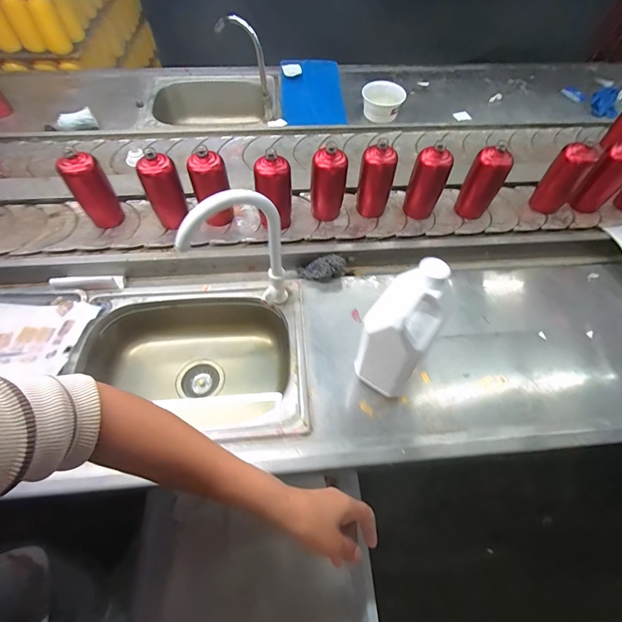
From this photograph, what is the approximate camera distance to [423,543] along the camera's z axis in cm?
119.9

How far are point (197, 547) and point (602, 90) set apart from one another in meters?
2.13

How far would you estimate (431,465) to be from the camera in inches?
51.20

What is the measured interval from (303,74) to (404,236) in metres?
0.86

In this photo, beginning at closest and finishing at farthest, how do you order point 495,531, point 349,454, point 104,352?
point 349,454
point 104,352
point 495,531

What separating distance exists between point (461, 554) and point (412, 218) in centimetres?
113.7

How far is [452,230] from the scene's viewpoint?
0.86m

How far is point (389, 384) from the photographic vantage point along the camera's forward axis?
59.5cm

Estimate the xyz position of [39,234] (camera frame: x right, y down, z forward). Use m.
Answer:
(-0.717, -0.201, 0.902)

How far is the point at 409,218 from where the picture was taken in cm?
89.6

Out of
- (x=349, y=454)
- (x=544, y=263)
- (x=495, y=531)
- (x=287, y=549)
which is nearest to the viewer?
(x=349, y=454)

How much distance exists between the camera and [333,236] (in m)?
0.84

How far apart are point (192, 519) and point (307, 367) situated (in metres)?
0.72

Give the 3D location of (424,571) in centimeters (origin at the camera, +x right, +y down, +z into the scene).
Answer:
(38.2, 87.9, 115.0)

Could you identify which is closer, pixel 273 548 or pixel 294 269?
pixel 294 269

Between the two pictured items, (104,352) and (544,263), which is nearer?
(104,352)

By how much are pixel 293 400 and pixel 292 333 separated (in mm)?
146

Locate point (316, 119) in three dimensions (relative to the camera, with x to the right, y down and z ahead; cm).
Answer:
(2.1, -74.1, 132.1)

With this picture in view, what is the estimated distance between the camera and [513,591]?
3.540ft

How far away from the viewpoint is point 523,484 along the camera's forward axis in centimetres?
122.7

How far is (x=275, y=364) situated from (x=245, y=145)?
70.9 cm

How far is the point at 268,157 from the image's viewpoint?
2.389 ft

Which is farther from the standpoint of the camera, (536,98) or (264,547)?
(536,98)
